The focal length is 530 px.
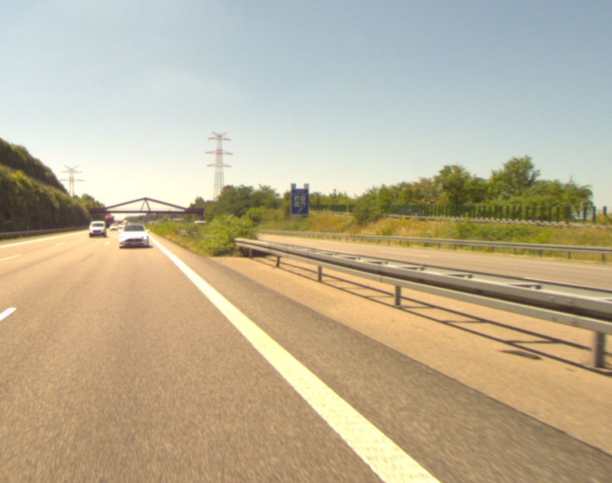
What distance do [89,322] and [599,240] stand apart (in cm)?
3517

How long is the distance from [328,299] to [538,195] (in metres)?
52.6

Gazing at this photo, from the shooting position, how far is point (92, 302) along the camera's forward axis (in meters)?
10.3

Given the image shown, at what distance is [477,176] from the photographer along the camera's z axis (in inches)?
2573

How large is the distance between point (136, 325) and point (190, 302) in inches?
95.8

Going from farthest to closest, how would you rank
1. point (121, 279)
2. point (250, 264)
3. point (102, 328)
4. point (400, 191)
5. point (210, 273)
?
point (400, 191) > point (250, 264) > point (210, 273) > point (121, 279) > point (102, 328)

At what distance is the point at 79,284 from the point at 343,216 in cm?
6566

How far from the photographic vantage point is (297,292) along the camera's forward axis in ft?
40.6

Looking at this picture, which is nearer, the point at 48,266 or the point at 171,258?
the point at 48,266

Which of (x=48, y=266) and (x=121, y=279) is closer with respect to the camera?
(x=121, y=279)

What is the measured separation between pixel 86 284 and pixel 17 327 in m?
5.78

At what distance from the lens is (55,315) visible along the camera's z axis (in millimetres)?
8611

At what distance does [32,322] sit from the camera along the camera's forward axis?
26.0 ft

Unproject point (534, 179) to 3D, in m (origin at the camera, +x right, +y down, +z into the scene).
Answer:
(20.30, -6.11, 61.73)

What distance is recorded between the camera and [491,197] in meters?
65.5

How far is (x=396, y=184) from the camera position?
86548 millimetres

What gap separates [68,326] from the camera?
7.74 meters

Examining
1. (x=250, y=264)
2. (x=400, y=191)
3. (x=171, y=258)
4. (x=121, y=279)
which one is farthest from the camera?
(x=400, y=191)

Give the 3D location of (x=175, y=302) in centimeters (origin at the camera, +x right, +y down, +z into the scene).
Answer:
(-270, 125, 1045)

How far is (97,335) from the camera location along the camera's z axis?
7.24 metres

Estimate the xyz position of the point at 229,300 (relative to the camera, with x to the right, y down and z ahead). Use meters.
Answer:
(-1.65, 1.21, 10.83)

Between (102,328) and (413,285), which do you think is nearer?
(102,328)

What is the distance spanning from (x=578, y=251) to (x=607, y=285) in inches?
596
